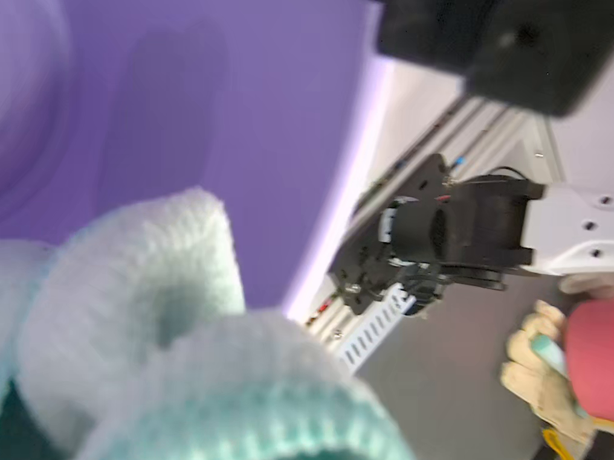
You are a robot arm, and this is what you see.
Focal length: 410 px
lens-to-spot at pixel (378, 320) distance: 19.1 inches
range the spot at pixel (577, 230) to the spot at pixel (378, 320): 8.0 inches
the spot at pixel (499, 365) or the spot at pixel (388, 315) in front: The spot at pixel (388, 315)
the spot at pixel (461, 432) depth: 23.2 inches
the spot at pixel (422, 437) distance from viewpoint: 21.4 inches
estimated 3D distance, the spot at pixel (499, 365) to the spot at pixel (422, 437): 6.7 inches
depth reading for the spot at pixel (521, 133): 24.8 inches
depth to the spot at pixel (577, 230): 13.6 inches
